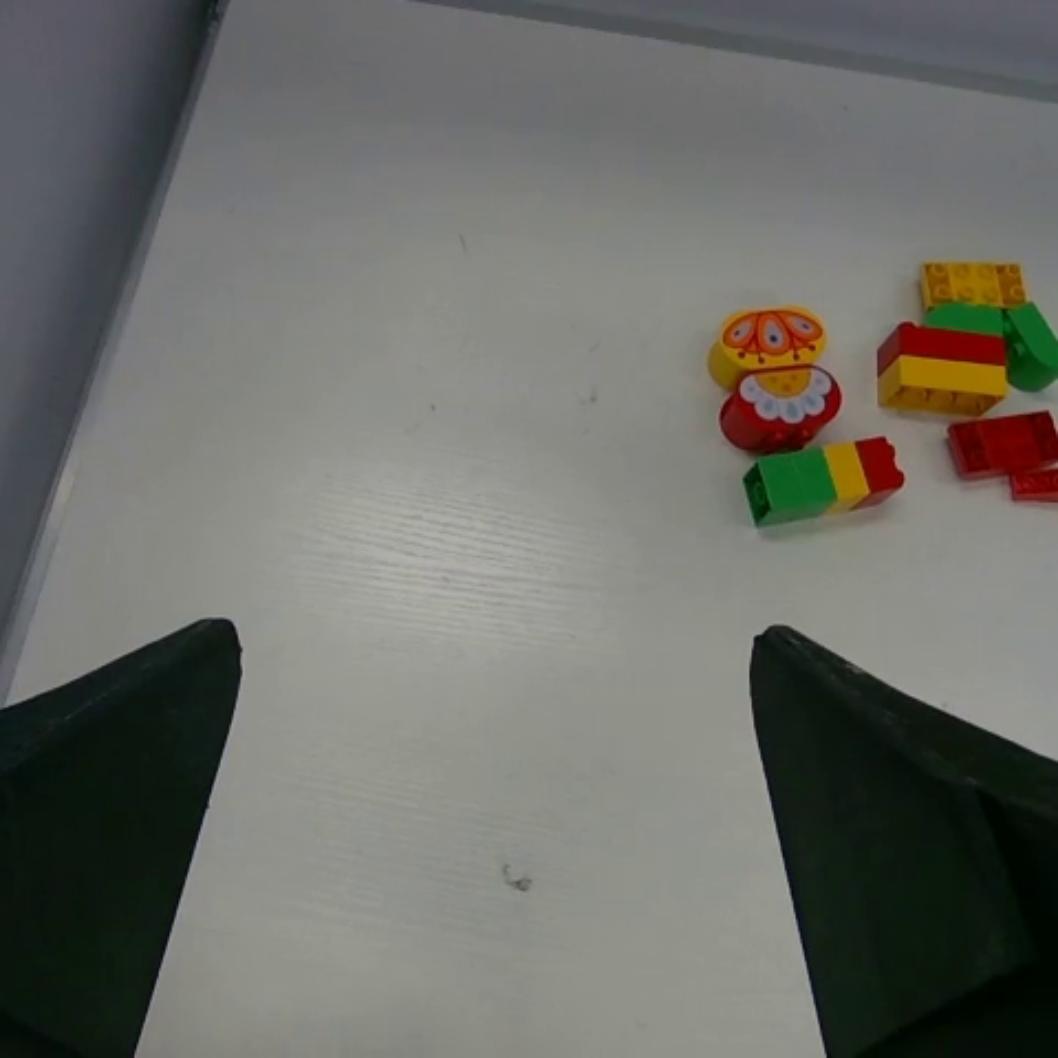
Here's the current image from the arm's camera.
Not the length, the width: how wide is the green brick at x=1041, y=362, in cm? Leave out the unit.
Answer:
3.0
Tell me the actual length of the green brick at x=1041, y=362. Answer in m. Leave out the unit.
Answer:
0.051
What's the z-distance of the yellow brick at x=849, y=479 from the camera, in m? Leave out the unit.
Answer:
0.473
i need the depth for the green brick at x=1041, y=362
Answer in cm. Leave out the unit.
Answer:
50.1
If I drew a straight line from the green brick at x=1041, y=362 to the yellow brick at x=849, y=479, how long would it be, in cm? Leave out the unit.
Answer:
14.6
